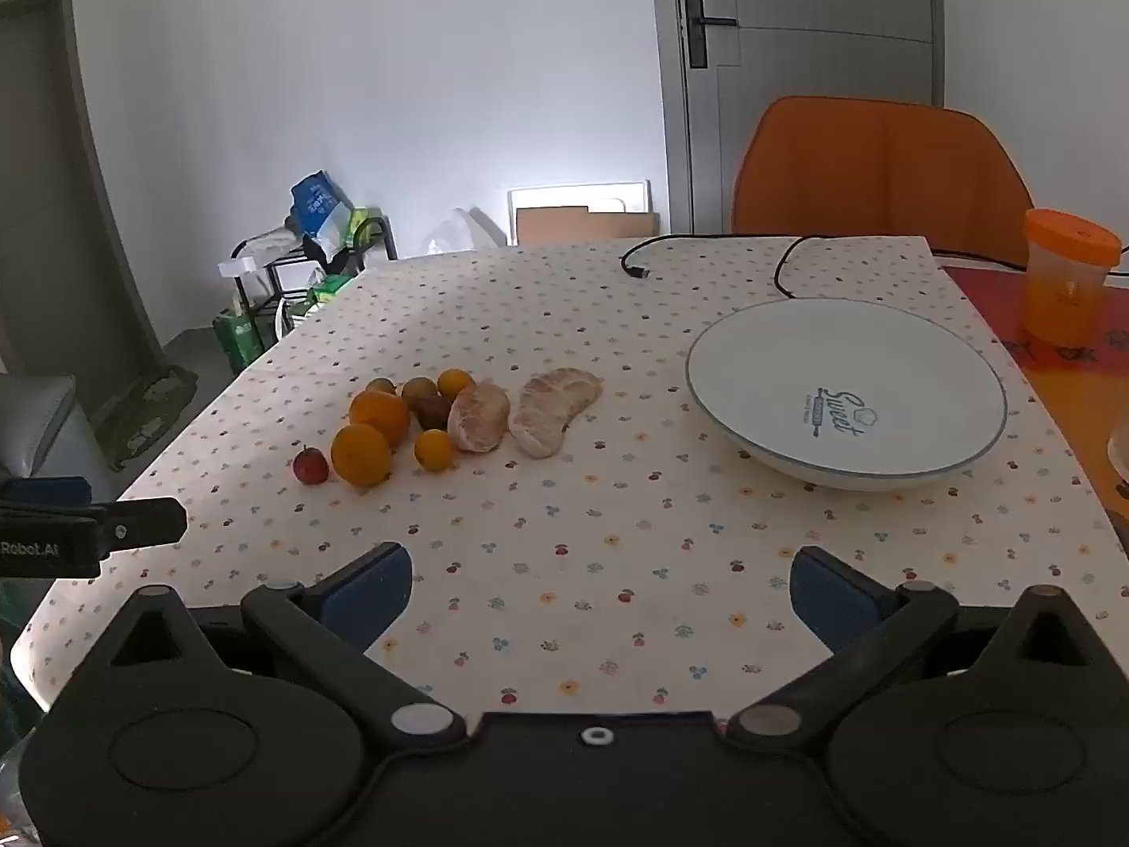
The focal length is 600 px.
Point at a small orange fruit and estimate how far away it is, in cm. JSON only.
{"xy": [358, 450], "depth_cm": 34.0}
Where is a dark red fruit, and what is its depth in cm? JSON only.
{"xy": [310, 465], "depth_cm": 35.4}
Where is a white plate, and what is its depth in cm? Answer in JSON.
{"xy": [843, 393], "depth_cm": 37.6}
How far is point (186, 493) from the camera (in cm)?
35.9
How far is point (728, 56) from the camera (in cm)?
148.3
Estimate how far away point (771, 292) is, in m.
0.524
